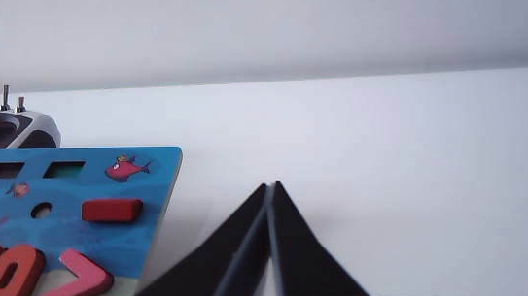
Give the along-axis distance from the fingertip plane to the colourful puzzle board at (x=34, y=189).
13.2 cm.
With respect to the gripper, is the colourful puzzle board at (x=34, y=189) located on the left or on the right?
Left.
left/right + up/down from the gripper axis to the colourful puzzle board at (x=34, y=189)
16.3 cm left, 8.4 cm down.
